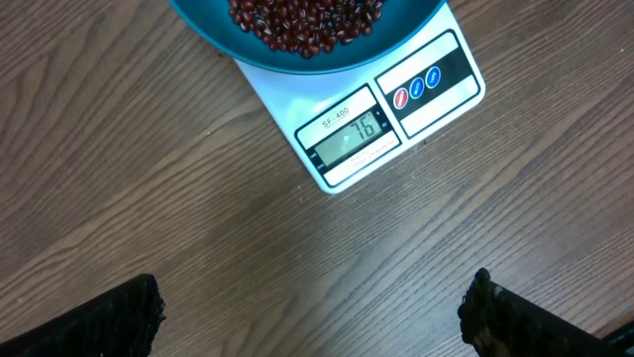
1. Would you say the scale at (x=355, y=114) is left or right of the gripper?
Right
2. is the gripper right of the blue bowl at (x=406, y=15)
No
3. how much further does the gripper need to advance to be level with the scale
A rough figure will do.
17 cm
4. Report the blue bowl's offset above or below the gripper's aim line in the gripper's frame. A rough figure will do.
Up 8 cm
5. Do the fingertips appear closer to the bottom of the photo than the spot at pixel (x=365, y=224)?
Yes
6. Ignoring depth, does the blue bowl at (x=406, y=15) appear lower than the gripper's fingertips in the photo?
No
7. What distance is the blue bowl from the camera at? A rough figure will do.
19 cm
